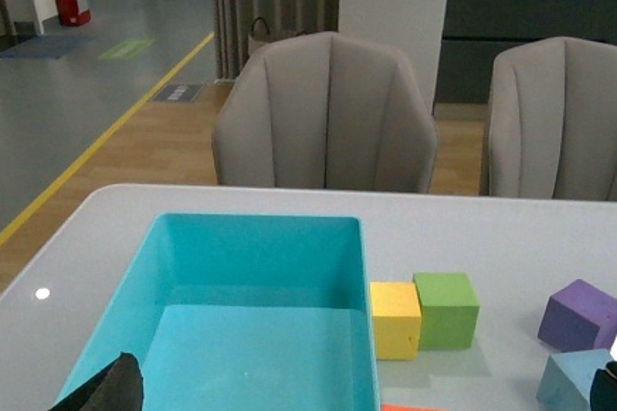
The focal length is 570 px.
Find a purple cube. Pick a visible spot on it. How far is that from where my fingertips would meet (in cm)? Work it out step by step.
Where the fingertips would meet: at (361, 377), depth ≈ 10.2 cm
Purple cube: at (582, 321), depth ≈ 56.6 cm
Ahead = object depth - fingertip depth = 56.6 - 10.2 = 46.4 cm
Right of the fingertips ≈ 26.3 cm
Down from the fingertips ≈ 4.2 cm
Distance = √(ahead² + right² + down²) = √(46.4² + 26.3² + 4.2²) = 53.5 cm
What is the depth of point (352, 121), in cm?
108.7
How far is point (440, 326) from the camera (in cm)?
58.8
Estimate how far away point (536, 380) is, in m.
0.572
